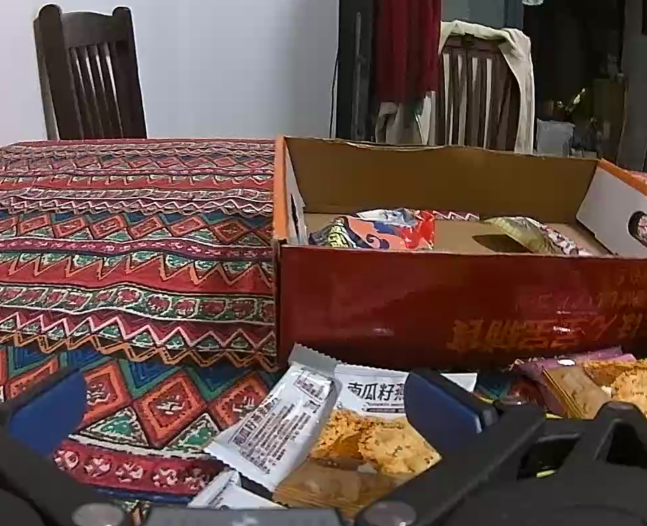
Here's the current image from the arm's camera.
<question>Determine the distance from the spot at (238, 214) to the spot at (398, 55). Measure in inches. Use a full sentence.</question>
<answer>As the crow flies, the spot at (238, 214) to the spot at (398, 55) is 48.9 in.</answer>
<question>The spot at (34, 35) — depth? Measure in inches. Use a full sentence.</question>
<answer>The camera is separated from the spot at (34, 35) by 27.2 in.</answer>
<question>Between the spot at (398, 55) and the spot at (387, 438), which is nearer the lens? Use a full sentence.</question>
<answer>When the spot at (387, 438) and the spot at (398, 55) are compared by distance to the camera, the closer is the spot at (387, 438).</answer>
